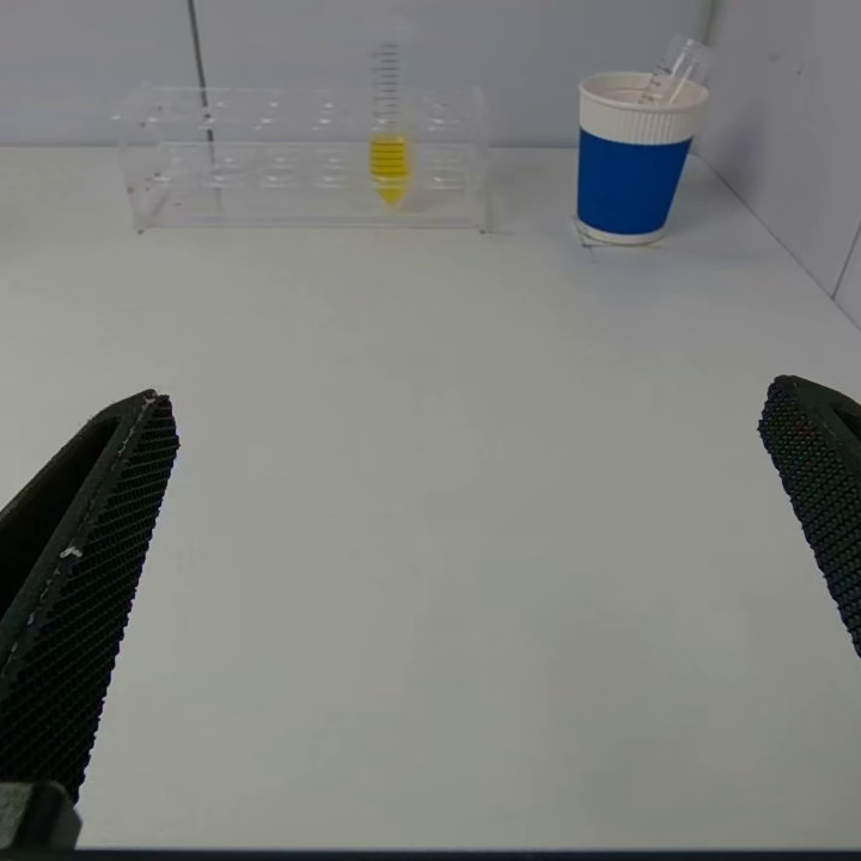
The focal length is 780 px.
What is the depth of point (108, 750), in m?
0.230
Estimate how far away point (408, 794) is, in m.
0.221
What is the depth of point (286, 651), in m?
0.260
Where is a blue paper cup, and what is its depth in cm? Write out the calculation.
Position in the image: (634, 133)
Opposite edges: (639, 243), (645, 74)
Span in pixels = sqrt((645 - 639)^2 + (243 - 74)^2) = 169 px
Actual span ≈ 10.7 cm
Depth = focal length * actual span / span in pixels = 780 * 10.7 / 169 = 49.4 cm
